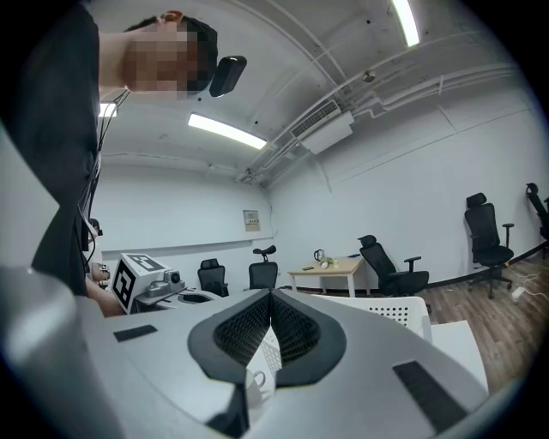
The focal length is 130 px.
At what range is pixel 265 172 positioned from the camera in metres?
3.30

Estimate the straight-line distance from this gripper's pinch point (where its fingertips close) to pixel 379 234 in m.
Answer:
2.48

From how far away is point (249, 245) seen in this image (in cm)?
317.4

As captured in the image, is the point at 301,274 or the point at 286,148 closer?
the point at 301,274

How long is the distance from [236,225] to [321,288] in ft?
7.95

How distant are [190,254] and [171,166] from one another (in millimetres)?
1896

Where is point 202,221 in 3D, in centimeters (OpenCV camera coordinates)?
(-142.8, -8.9, 252.2)

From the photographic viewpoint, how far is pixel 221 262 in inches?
103.92

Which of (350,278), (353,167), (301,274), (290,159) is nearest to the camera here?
(350,278)

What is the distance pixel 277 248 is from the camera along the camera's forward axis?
3596mm

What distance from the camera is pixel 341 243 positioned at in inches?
90.36

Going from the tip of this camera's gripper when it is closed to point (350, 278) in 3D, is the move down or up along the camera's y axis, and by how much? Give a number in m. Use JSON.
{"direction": "down", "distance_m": 0.553}

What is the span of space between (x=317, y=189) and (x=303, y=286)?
230.8cm

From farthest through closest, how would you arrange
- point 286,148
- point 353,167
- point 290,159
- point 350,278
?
point 290,159 → point 286,148 → point 353,167 → point 350,278

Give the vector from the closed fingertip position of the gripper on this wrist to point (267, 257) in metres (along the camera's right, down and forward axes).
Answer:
(-0.052, 0.372, 1.600)

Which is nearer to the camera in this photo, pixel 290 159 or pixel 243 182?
pixel 290 159

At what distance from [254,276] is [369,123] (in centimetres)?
334.4

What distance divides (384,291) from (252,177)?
345.1 centimetres

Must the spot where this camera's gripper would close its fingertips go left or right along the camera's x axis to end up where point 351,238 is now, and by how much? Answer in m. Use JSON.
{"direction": "right", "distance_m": 1.470}

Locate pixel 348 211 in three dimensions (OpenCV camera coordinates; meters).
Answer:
(1.429, -0.270, 2.198)

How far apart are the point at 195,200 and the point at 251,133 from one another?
175.0cm

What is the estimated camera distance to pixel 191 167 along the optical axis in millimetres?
2472

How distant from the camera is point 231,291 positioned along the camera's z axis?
2605mm

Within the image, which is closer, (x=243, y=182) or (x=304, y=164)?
(x=304, y=164)

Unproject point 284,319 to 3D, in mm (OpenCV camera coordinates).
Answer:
(10, 73, 88)

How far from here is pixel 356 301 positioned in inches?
11.97

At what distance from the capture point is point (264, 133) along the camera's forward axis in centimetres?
236.4
